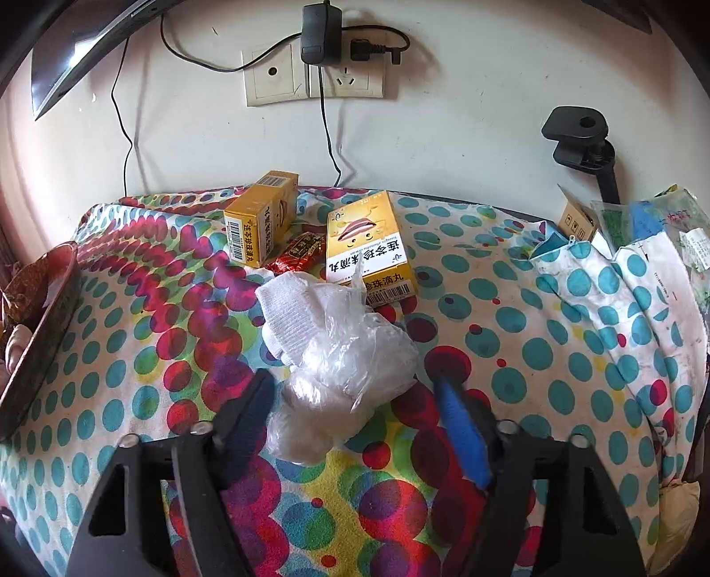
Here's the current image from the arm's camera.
How far is pixel (373, 138) from where the picture was taken? [cm] Answer in JSON.
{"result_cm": 27.9}

Need to know if pixel (551, 197) is further from the camera than pixel (423, 309). Answer in JSON.
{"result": true}

Tell me which of pixel (431, 173) and pixel (257, 426) is more distant from the lens. Answer in JSON.
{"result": "pixel (431, 173)"}

Let me know the depth of pixel (396, 417). [cm] Answer in JSON.
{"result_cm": 12.1}

distance camera pixel (548, 348)
[cm] Answer in JSON.
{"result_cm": 15.2}

Estimate how far pixel (257, 426) lies from pixel (396, 417) in the physical scene. [cm] Answer in JSON.
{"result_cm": 6.5}

